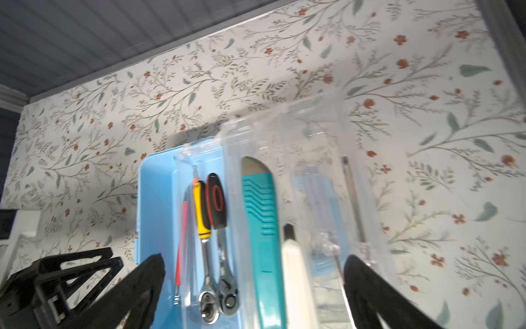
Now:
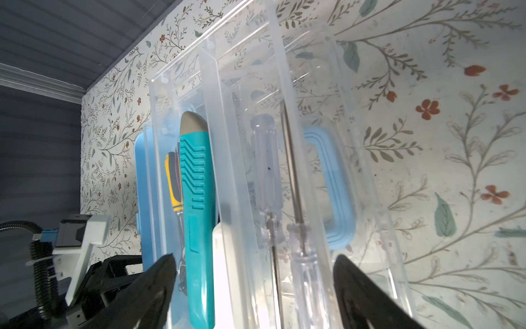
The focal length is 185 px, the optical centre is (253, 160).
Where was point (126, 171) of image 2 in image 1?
[80, 196]
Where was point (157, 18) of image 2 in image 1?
[141, 54]
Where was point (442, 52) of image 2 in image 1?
[356, 140]
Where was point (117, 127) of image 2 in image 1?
[74, 147]
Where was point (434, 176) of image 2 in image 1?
[353, 216]
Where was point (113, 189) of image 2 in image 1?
[56, 215]
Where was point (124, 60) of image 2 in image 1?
[96, 82]
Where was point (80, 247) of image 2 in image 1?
moved
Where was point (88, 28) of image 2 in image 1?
[60, 45]
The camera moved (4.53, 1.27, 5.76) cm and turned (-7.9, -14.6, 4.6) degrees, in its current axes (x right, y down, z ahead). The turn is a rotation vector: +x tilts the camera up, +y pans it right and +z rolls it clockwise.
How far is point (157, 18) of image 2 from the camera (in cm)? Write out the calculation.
In image 1: (141, 54)
Lens distortion: small, but non-square pixels can throw off triangulation
Depth by eye: about 46.1 cm
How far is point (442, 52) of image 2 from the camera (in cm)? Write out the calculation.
In image 1: (356, 140)
Lens distortion: small, but non-square pixels can throw off triangulation
Depth by eye: about 16.5 cm
